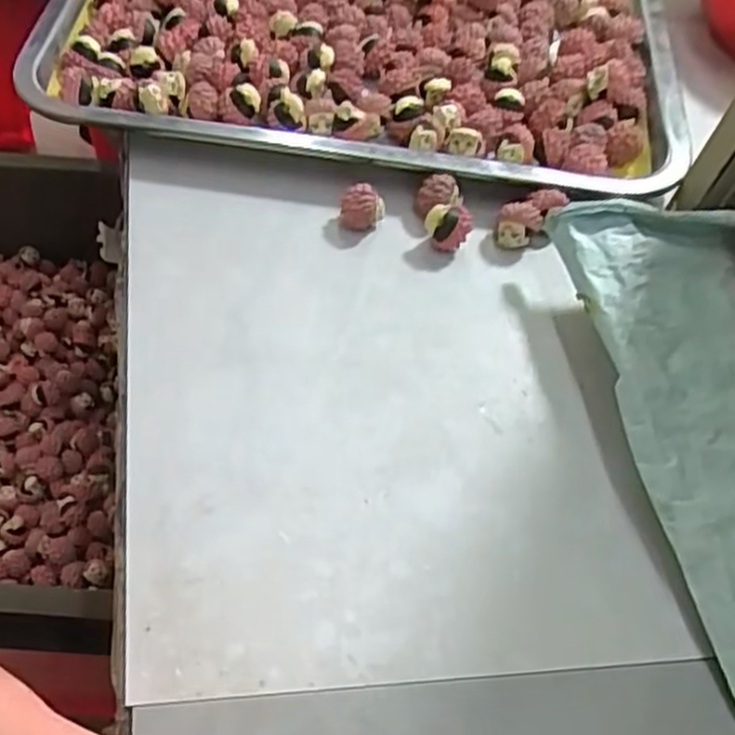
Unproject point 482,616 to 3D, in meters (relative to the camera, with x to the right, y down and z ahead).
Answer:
(0.042, 0.092, 0.266)

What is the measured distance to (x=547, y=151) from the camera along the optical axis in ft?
1.346

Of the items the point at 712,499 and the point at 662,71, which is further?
the point at 662,71

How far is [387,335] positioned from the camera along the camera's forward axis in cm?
34.1

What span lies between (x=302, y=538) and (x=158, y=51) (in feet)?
0.961

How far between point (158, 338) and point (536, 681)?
206mm

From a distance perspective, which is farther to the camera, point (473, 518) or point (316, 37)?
point (316, 37)

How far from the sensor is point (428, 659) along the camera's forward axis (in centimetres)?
25.2

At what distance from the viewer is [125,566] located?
257 millimetres

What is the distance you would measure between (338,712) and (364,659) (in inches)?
0.82

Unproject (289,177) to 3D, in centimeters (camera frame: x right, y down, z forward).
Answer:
(-4.3, -9.6, 39.2)

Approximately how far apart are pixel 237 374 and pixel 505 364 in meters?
0.118

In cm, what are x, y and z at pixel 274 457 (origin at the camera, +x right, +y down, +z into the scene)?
(-3.9, 3.7, 29.4)

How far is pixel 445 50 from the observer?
44.8cm

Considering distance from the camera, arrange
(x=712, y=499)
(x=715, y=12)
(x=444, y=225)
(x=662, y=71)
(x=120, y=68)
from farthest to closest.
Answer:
1. (x=715, y=12)
2. (x=662, y=71)
3. (x=120, y=68)
4. (x=444, y=225)
5. (x=712, y=499)

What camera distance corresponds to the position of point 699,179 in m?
0.390

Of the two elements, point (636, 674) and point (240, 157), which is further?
point (240, 157)

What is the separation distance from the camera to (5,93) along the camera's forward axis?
1.137 m

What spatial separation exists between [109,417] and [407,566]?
0.414 m

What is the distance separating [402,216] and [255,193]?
3.01 inches

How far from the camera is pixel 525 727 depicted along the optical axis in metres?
0.243

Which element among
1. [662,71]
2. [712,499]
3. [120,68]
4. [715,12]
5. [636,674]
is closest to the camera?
[636,674]

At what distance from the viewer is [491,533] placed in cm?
28.7
